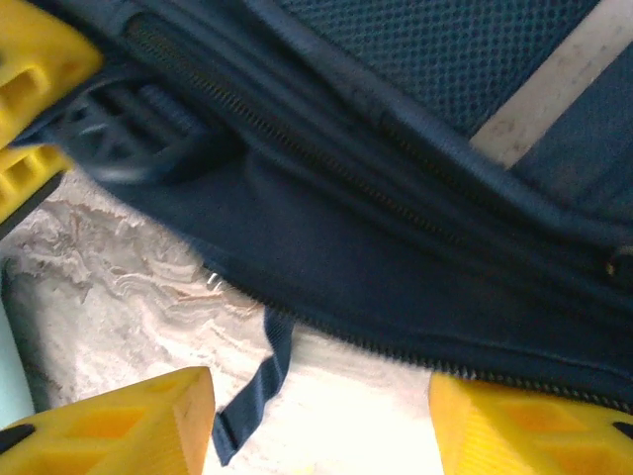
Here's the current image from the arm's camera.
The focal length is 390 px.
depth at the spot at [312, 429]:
20 cm
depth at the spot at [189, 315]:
23 cm
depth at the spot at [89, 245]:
26 cm
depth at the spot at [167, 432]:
7 cm
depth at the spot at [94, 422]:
7 cm
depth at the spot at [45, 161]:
12 cm
